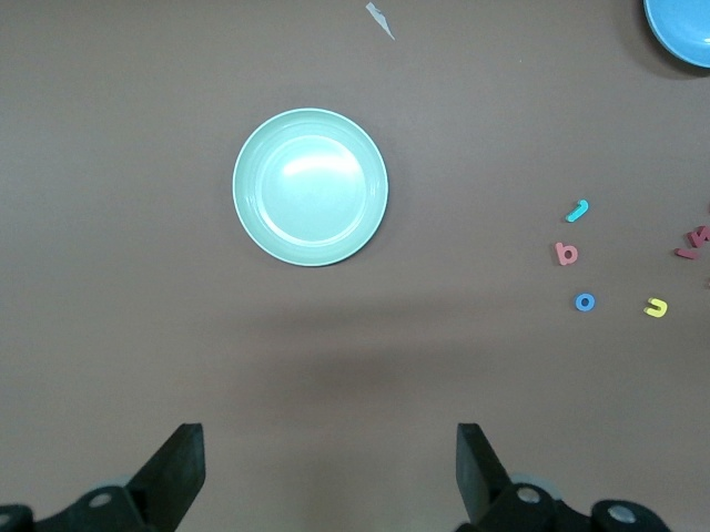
**Question:** What forward distance along the gripper's axis separates the fingertips from the green plate at pixel (308, 169)?
**Answer:** 410 mm.

**Question:** Sideways, where's the green plate at pixel (308, 169) compared to the fingertips?
**Answer:** 55 mm to the left.

